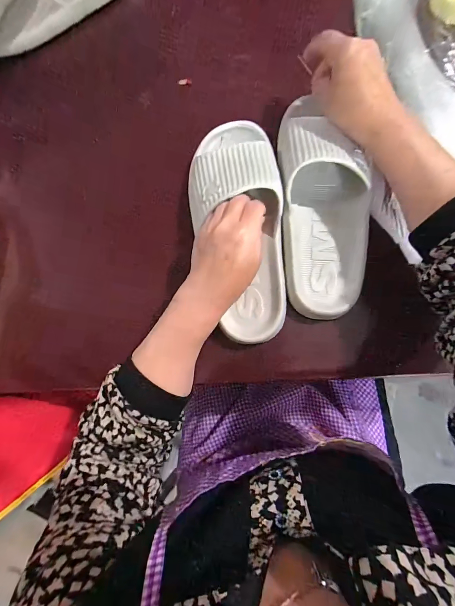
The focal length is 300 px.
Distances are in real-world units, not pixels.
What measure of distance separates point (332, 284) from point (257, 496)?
0.235 meters

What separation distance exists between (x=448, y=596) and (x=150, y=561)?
188mm

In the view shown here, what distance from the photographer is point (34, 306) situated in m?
0.447

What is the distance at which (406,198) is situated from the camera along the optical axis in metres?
0.299

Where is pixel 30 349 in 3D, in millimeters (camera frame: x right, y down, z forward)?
(-289, 68, 446)

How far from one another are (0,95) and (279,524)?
0.643 m

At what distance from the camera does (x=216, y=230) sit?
307 millimetres

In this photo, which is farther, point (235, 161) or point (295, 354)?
point (295, 354)

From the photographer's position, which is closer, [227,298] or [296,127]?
[227,298]

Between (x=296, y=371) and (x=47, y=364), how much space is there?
0.435 m

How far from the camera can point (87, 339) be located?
0.512 m

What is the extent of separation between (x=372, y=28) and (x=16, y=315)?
609mm

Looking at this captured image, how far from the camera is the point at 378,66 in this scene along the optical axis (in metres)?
0.296

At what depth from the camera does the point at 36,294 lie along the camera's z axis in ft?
1.476

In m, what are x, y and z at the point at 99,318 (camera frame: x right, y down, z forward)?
(-0.222, 0.026, 0.527)

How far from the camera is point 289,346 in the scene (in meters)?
0.616

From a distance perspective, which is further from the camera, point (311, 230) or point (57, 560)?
point (311, 230)

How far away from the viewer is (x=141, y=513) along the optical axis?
284mm

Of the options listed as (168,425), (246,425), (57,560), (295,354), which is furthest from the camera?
(295,354)

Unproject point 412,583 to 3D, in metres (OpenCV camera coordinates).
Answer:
(0.092, 0.140, 0.151)

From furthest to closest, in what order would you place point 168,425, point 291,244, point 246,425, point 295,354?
1. point 295,354
2. point 246,425
3. point 291,244
4. point 168,425

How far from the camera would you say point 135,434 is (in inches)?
11.99

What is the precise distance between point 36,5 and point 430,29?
1.695 feet
